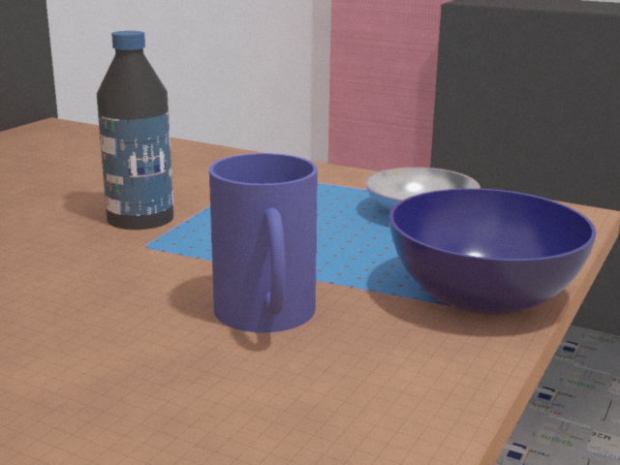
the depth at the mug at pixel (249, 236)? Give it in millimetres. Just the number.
586
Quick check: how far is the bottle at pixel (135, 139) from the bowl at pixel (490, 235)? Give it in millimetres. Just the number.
334
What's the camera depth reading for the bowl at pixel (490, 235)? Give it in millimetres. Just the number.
722
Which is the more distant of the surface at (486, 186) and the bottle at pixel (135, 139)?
surface at (486, 186)
